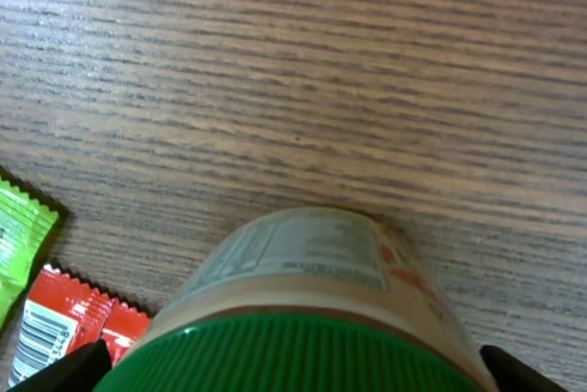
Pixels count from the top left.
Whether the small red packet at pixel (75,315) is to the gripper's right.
No.
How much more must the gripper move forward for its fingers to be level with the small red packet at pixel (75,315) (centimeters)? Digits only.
3
